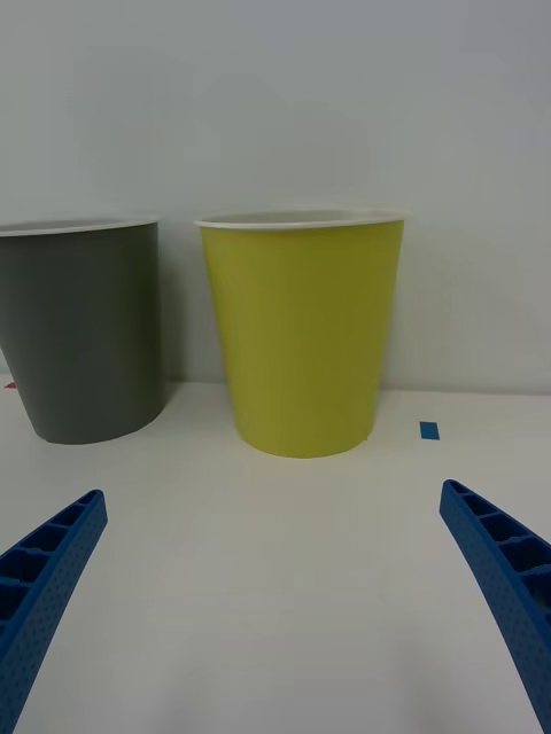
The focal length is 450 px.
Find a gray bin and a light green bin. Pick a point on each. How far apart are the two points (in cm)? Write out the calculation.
Gray bin: pixel (82, 326), depth ≈ 44.9 cm
Light green bin: pixel (304, 334), depth ≈ 40.4 cm
Offset in the image plane ≈ 22.0 cm
Depth offset = 44.9 - 40.4 = 4.5 cm
Straight-line distance = √(offset in the image plane² + depth offset²) = √(22.0² + 4.5²) = 22.5 cm
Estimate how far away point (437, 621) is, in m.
0.29
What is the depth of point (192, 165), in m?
0.54
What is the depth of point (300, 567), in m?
0.33
